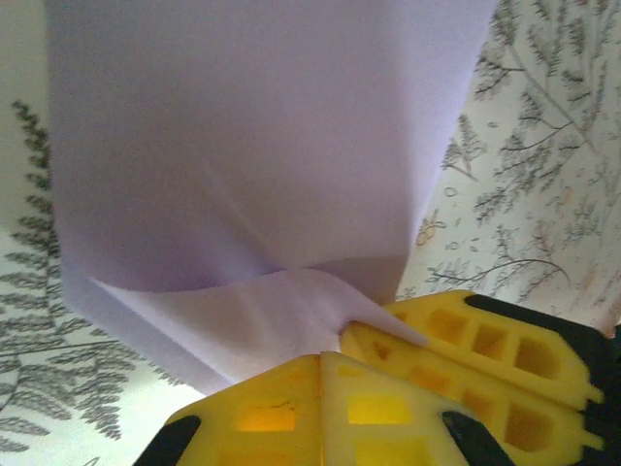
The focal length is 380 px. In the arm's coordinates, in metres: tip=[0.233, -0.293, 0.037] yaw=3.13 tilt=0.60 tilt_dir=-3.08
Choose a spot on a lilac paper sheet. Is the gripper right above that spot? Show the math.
Lilac paper sheet: at (252, 146)
Spot straight below the gripper: (279, 329)
Error right in the picture: about -0.004 m
Error up in the picture: about 0.053 m
Picture right, in the arm's axes = (cos(yaw), sin(yaw)) = (cos(3.13), sin(3.13)) = (-1.000, 0.012)
Picture up, in the arm's axes = (-sin(yaw), cos(yaw)) = (-0.012, -1.000)
Move = error right * picture right + error up * picture up = -0.004 * (-1.000, 0.012) + 0.053 * (-0.012, -1.000) = (0.003, -0.053) m
New position = tip + move = (0.233, -0.293) + (0.003, -0.053) = (0.236, -0.346) m
Length of the move = sqrt(0.003^2 + (-0.053)^2) = 0.053 m
Lined up (within 0.02 m)? 0.053 >= 0.02, so no
